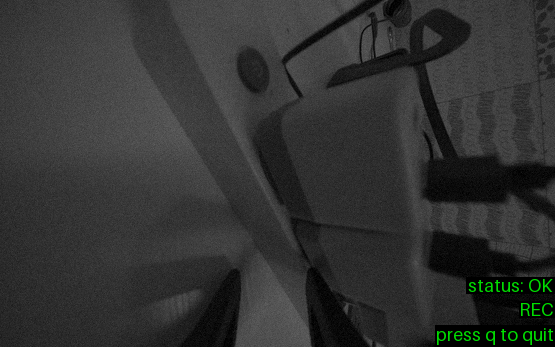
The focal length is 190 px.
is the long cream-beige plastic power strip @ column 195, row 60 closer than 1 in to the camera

no

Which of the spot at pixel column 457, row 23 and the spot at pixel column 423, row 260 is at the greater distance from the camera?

the spot at pixel column 457, row 23

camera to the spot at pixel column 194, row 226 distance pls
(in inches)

3 in

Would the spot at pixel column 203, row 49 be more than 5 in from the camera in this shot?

no

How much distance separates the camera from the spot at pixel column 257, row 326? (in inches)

4 in

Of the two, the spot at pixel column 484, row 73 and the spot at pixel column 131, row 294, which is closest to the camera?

the spot at pixel column 131, row 294

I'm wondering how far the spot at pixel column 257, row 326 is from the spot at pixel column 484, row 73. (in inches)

28 in

